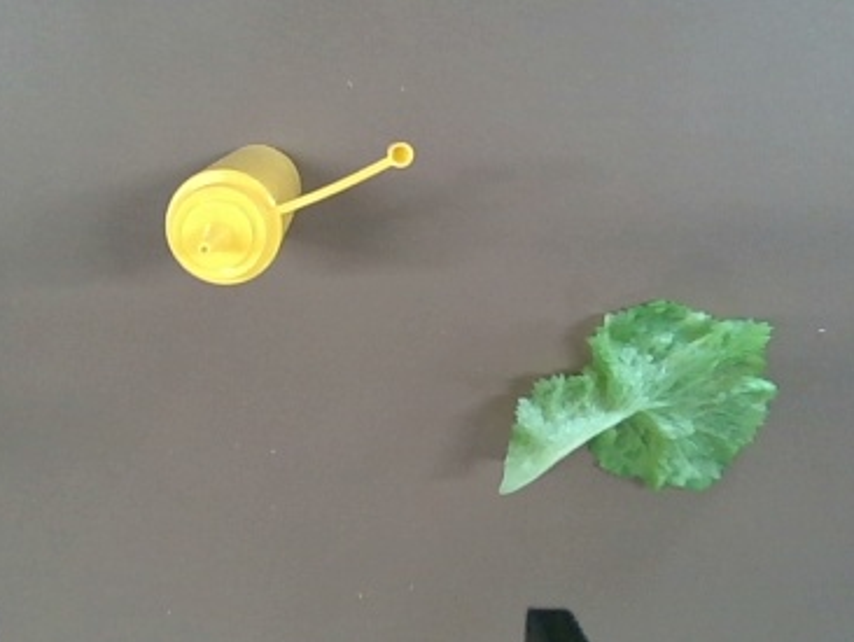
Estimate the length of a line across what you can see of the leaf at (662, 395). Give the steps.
Actual size ~ 14.4 cm
Edge pixels: (521, 399), (773, 393)
Apparent size = sqrt((773 - 521)**2 + (399 - 393)**2) = 252 px
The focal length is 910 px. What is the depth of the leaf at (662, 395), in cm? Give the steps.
Distance = focal length * actual size / apparent size = 910 * 14.4 / 252 = 52.0 cm
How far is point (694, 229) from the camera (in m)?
0.502
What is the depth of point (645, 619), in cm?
56.3
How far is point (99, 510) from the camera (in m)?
0.550
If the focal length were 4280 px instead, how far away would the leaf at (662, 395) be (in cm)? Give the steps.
Distance = focal length * actual size / apparent size = 4280 * 14.4 / 252 = 244.6 cm
